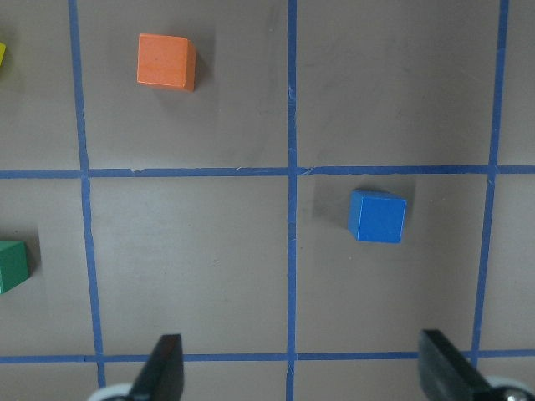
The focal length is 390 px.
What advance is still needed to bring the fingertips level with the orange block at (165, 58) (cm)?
24.6
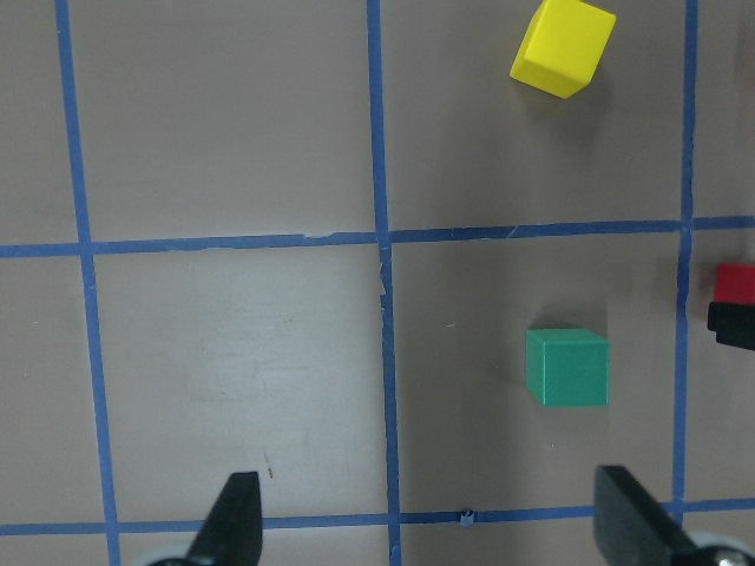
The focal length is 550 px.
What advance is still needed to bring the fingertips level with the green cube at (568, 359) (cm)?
23.7
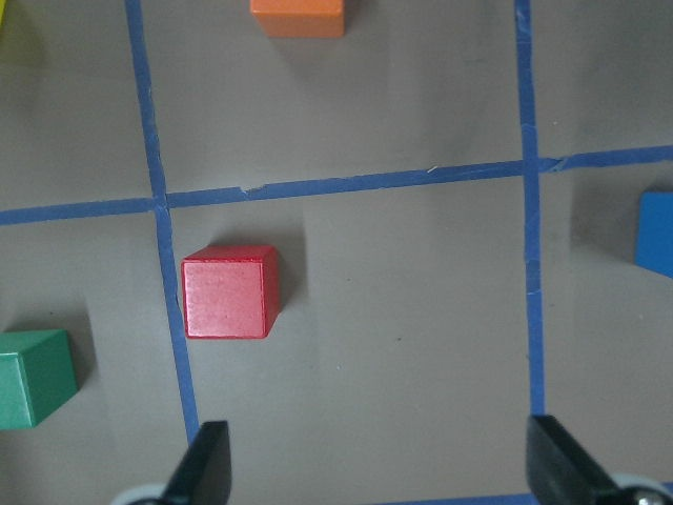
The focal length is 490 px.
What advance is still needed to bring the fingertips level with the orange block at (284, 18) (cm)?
12.6
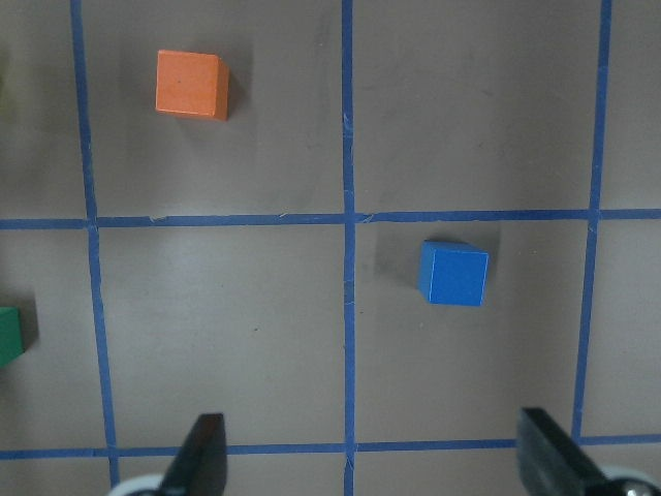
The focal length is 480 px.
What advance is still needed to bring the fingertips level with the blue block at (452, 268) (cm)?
26.5
